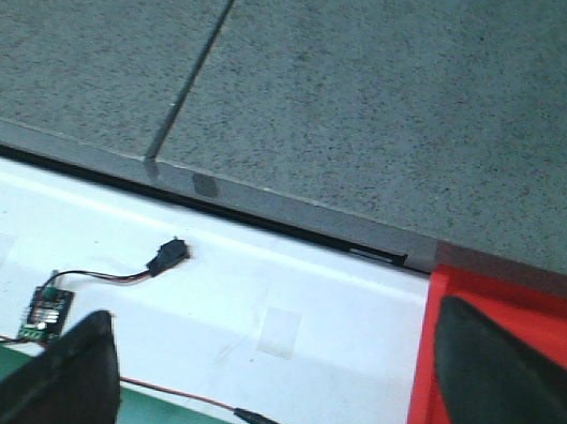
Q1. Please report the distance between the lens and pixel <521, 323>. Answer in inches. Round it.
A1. 18 in.

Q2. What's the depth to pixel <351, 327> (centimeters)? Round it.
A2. 46 cm.

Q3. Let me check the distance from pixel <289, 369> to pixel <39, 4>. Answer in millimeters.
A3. 423 mm.

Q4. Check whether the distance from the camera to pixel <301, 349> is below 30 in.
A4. Yes.

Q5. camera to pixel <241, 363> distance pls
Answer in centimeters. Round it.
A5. 44 cm.

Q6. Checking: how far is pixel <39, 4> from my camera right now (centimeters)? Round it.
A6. 52 cm.

